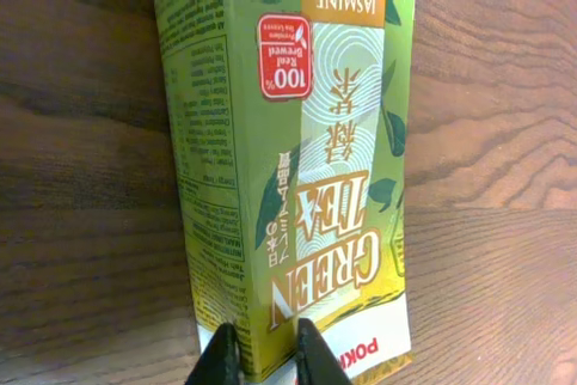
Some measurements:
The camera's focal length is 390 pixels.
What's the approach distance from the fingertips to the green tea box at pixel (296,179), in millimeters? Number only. 17
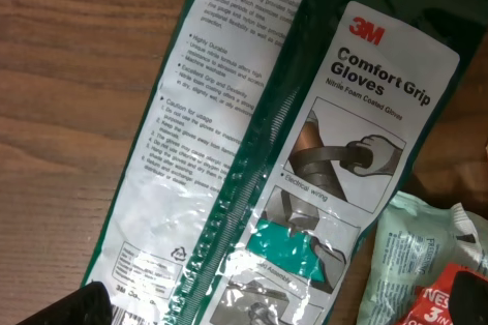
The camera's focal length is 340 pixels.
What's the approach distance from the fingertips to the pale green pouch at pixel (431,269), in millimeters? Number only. 63
